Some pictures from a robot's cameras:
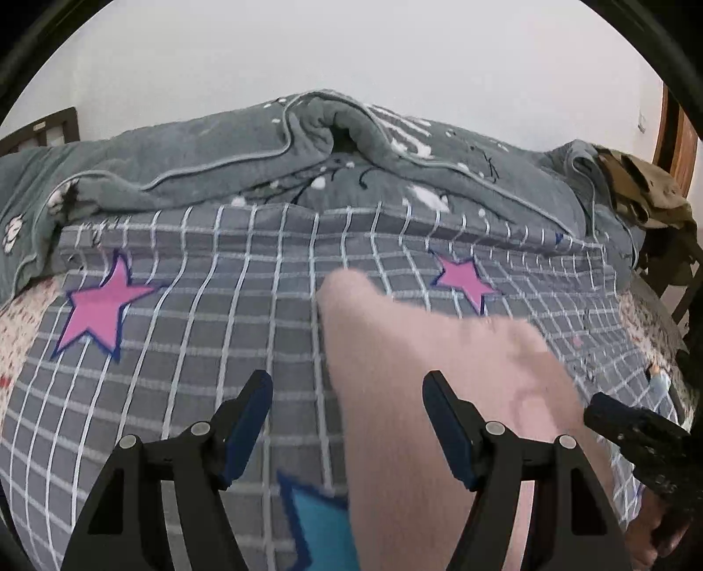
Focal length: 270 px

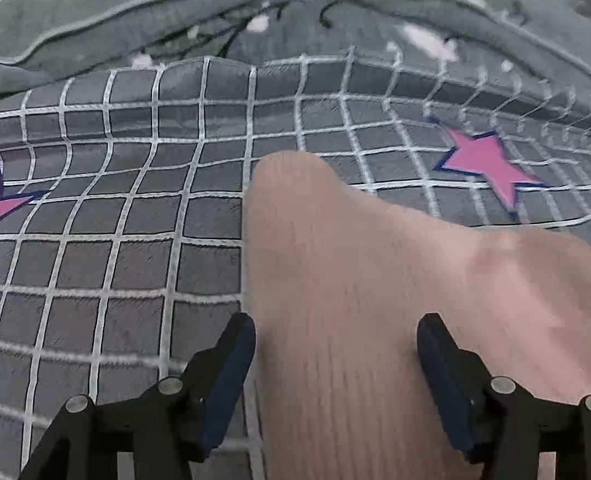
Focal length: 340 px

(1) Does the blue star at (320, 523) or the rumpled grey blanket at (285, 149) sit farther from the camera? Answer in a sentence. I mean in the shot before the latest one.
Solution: Measured from the camera, the farther of the blue star at (320, 523) and the rumpled grey blanket at (285, 149) is the rumpled grey blanket.
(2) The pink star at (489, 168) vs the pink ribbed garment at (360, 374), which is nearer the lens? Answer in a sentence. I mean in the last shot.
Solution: Between the pink star at (489, 168) and the pink ribbed garment at (360, 374), the one more in the foreground is the pink ribbed garment.
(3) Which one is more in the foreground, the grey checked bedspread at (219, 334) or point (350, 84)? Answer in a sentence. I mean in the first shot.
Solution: Comparing the grey checked bedspread at (219, 334) and point (350, 84), the smaller distance from the camera belongs to the grey checked bedspread at (219, 334).
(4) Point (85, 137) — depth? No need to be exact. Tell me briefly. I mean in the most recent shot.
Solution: In camera coordinates, point (85, 137) has a depth of 0.24 metres.
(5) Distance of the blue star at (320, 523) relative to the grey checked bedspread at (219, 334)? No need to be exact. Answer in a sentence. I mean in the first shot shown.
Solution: A string stretched from the grey checked bedspread at (219, 334) to the blue star at (320, 523) would measure 0.18 metres.
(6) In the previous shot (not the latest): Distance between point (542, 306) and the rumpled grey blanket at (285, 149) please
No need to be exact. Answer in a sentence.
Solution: A string stretched from point (542, 306) to the rumpled grey blanket at (285, 149) would measure 0.43 metres.
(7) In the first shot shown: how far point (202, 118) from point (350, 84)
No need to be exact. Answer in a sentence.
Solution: The vector from point (202, 118) to point (350, 84) has a length of 0.39 metres.
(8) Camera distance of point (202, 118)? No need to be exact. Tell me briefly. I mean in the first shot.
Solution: In camera coordinates, point (202, 118) has a depth of 0.36 metres.
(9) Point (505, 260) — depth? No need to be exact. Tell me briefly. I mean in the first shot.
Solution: Point (505, 260) lies at roughly 0.40 metres from the camera.
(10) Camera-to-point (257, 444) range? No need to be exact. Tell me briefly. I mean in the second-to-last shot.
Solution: The z-distance from the camera to point (257, 444) is 0.17 metres.
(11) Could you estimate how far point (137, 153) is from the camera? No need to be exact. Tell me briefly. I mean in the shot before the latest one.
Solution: Point (137, 153) has a depth from the camera of 0.28 metres.
